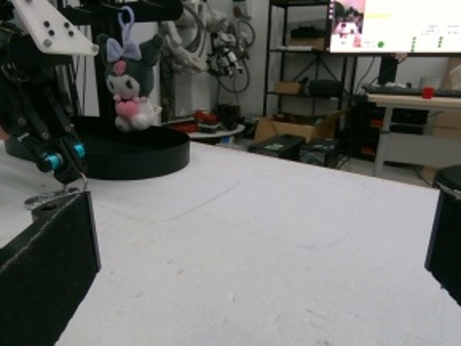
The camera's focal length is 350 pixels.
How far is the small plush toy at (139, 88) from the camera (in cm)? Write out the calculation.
True size: about 13.1 cm
Edge pixels: (127, 24), (147, 126)
Size in pixels = sqrt((147 - 127)^2 + (126 - 24)^2) = 104 px
Depth = focal length * true size / size in pixels = 350 * 13.1 / 104 = 44.1 cm
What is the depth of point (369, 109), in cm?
255.2
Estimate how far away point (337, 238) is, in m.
0.272
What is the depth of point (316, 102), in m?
3.000
